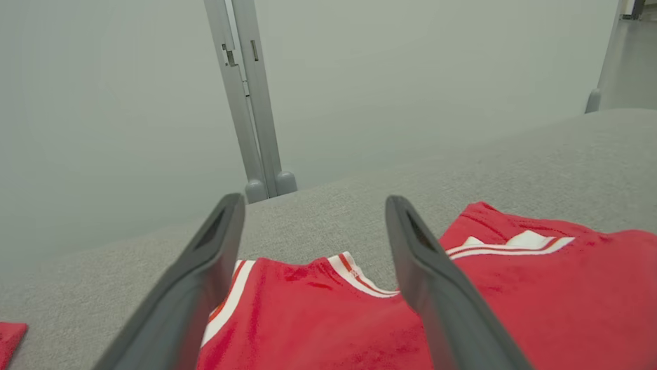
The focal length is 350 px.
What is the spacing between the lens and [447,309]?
7.4 cm

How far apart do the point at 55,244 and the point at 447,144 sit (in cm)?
86.8

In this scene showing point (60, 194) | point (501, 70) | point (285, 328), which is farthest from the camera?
point (501, 70)

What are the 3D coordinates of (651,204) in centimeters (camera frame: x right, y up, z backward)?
(28.0, -1.7, -30.6)

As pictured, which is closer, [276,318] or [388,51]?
[276,318]

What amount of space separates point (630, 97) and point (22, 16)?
2.21m

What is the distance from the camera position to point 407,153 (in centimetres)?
82.5

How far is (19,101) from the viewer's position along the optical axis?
0.48 meters

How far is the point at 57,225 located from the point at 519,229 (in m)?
0.71

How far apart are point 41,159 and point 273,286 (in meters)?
0.54

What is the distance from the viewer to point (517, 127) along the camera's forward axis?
3.060 feet

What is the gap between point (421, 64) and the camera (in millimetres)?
735

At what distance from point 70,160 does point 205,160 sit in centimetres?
22.4

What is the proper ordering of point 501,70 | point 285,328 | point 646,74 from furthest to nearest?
point 646,74
point 501,70
point 285,328

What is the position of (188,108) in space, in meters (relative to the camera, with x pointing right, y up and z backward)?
(-0.245, 0.135, -0.586)

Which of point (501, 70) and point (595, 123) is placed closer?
point (595, 123)

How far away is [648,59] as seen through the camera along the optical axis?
6.983ft

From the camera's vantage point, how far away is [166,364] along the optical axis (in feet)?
0.19

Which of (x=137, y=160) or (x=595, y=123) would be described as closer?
(x=595, y=123)

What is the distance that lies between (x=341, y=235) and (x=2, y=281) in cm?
33.5

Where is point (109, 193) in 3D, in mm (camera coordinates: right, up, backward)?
(-399, -15, -593)

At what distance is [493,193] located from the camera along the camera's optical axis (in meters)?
0.34

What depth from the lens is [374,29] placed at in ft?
2.17
